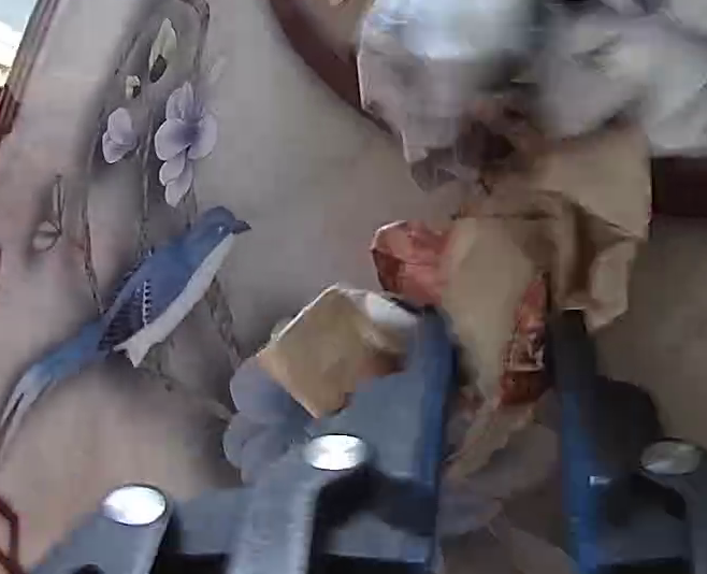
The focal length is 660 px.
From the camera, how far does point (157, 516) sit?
7.9 centimetres

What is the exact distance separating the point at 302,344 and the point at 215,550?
6.0cm

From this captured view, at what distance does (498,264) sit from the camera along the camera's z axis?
0.12m

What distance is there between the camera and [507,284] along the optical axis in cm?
11.9

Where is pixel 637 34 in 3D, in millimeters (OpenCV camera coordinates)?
(53, -47, 110)

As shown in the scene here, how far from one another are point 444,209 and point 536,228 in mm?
67

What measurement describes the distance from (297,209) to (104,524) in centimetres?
15.7

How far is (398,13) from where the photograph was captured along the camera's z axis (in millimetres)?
117

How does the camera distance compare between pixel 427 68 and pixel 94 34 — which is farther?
pixel 94 34

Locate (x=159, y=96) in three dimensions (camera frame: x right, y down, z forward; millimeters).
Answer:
(-93, -83, 291)

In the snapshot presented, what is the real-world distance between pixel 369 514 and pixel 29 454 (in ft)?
0.96

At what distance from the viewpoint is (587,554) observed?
7.1 cm

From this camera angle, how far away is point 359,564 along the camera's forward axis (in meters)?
0.08

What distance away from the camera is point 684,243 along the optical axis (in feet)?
0.48

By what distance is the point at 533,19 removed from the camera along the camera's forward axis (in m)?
0.11

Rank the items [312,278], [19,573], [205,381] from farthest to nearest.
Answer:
[19,573] → [205,381] → [312,278]

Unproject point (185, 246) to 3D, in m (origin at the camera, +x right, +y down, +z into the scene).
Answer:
(-0.066, -0.014, 0.255)

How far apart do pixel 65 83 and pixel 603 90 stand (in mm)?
342

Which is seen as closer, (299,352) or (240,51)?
(299,352)

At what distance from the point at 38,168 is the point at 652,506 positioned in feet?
1.22

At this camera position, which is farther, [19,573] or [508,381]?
[19,573]

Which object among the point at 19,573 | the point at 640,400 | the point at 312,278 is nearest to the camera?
the point at 640,400

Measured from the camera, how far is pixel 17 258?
0.35m
